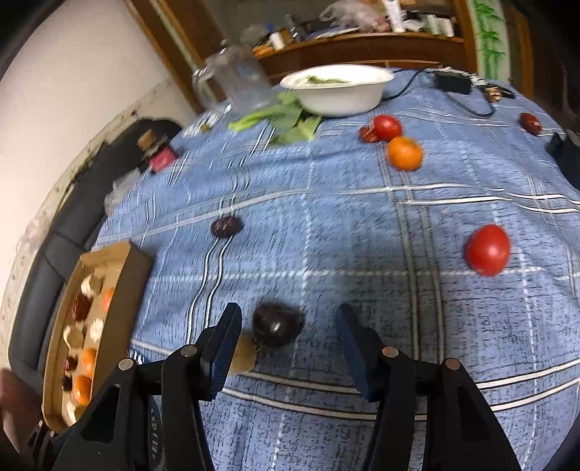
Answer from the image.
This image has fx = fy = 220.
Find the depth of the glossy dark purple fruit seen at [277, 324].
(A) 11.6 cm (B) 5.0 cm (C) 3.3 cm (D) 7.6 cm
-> (A)
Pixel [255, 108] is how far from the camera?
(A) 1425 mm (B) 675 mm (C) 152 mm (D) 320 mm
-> (D)
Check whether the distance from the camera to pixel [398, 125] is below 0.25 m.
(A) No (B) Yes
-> (B)
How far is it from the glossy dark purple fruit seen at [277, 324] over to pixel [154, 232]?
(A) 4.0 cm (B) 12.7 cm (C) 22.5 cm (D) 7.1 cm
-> (C)
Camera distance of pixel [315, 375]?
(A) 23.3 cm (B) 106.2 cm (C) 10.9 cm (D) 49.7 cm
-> (C)
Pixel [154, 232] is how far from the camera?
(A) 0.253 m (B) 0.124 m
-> (A)
